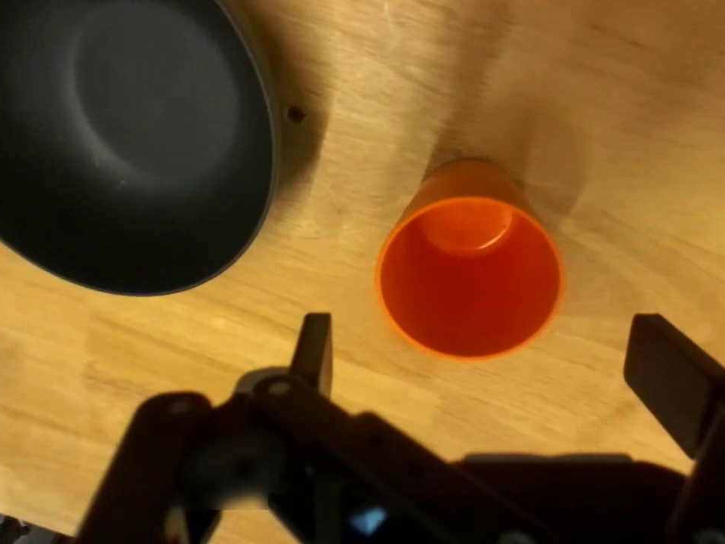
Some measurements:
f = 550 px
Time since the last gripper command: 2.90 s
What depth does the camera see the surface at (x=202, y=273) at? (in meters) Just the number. 0.281
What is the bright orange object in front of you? A cup
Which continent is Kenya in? Africa
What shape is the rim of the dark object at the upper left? Its rim is round.
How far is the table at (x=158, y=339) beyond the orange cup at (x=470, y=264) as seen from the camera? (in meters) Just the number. 0.090
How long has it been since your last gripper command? 2.90 s
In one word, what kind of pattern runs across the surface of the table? Woodgrain
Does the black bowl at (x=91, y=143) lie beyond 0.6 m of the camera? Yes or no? no
